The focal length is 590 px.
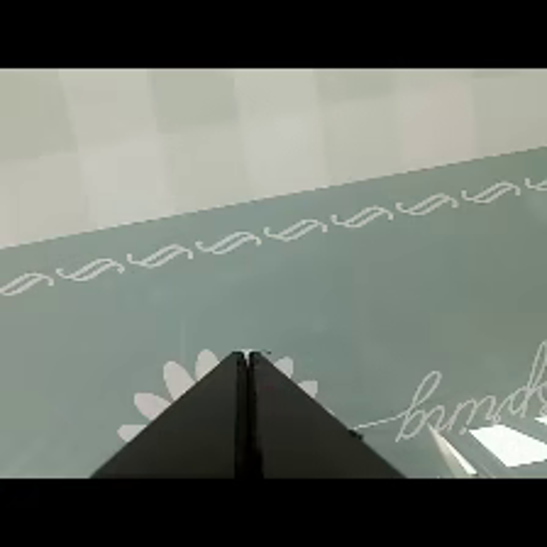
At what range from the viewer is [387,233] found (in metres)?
0.30

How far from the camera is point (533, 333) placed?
0.32m

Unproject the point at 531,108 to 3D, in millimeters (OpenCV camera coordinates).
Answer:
(139, -88, 296)

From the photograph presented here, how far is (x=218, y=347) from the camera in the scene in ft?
1.01

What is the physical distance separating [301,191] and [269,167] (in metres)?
0.02

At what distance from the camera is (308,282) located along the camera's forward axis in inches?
11.97

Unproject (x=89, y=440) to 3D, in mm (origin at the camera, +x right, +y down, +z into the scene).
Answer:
(-88, 84, 312)

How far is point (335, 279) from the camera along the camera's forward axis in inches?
12.02

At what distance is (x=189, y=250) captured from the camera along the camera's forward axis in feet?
0.96

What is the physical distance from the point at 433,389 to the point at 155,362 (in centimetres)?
15.3

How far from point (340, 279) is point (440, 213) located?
2.43 inches

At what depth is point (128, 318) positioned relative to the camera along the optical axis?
29.7 centimetres

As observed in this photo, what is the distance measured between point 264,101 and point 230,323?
0.11 meters

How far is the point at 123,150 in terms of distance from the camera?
0.28 m

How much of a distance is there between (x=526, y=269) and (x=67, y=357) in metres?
0.25

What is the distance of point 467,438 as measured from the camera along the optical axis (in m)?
0.33

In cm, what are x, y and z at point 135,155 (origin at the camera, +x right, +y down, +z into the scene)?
(-5.7, -6.1, 28.0)

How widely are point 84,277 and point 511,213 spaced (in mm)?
222
